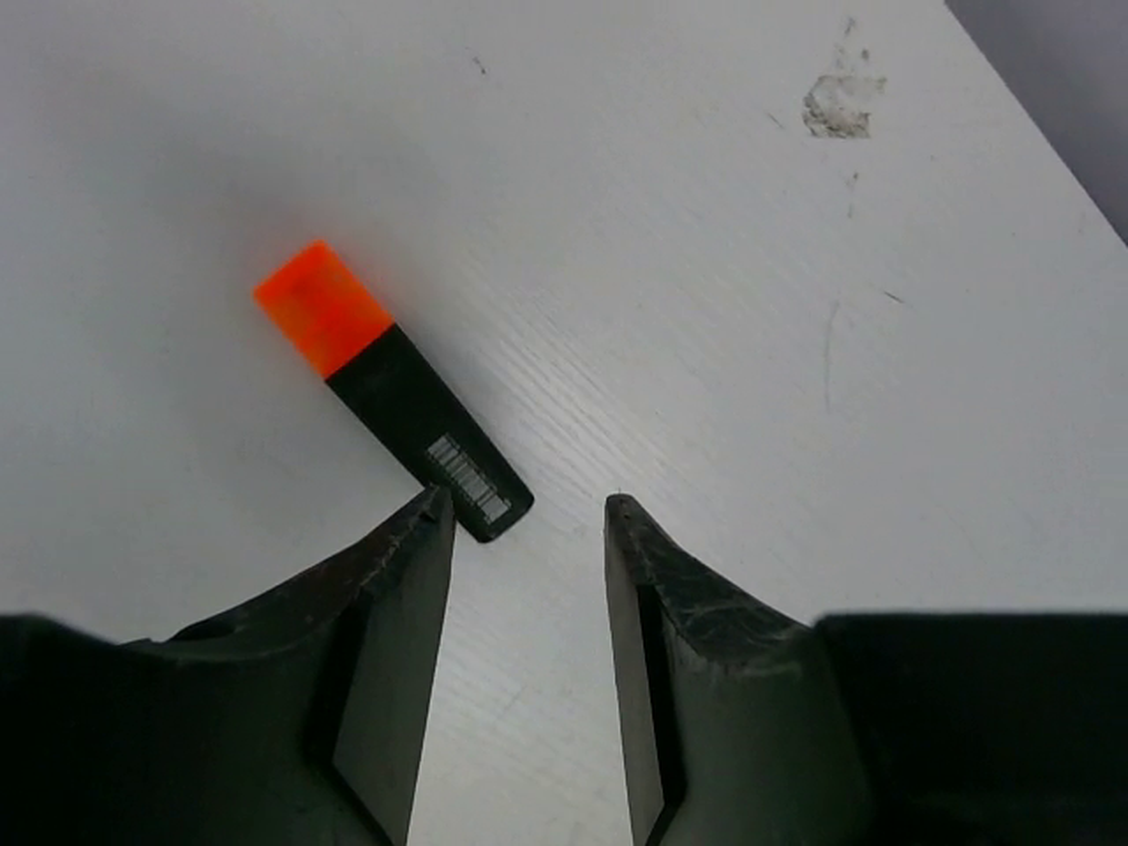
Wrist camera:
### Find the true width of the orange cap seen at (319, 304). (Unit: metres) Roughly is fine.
Around 0.03 metres.

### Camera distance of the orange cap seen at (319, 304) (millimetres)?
Around 196 millimetres.

